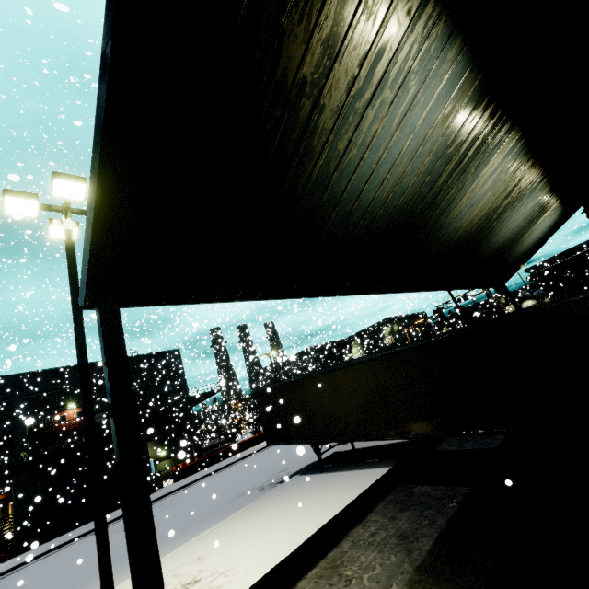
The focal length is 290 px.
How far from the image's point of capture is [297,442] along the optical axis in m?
13.2

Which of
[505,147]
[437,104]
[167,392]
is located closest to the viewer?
[437,104]

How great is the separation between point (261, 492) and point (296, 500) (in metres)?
4.64

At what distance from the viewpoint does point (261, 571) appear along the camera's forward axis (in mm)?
6418

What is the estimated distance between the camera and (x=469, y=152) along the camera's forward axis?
23.2ft

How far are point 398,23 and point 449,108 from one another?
7.47ft

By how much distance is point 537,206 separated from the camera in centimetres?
1291

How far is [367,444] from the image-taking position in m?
14.3

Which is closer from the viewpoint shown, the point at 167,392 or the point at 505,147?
the point at 505,147

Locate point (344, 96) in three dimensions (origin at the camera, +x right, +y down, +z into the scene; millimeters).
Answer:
(728, -2878, 4273)

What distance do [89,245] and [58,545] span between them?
977 inches

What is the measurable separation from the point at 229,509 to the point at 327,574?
8.32 metres

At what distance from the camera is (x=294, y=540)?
7234 millimetres

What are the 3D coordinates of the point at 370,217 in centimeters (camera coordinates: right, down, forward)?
(170, -172, 659)

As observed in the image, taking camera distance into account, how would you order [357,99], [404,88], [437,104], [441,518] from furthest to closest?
[441,518]
[437,104]
[404,88]
[357,99]

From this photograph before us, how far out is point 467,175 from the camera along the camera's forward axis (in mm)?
7746

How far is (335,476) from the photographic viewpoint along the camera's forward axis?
36.6 ft

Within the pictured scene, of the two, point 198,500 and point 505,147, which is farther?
point 198,500

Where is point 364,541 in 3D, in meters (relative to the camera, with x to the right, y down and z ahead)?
(1.72, 6.03, 7.19)

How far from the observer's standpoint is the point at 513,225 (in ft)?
42.1

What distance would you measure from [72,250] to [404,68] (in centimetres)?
830

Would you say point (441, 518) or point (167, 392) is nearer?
point (441, 518)

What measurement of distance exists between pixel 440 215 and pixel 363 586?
8848 mm
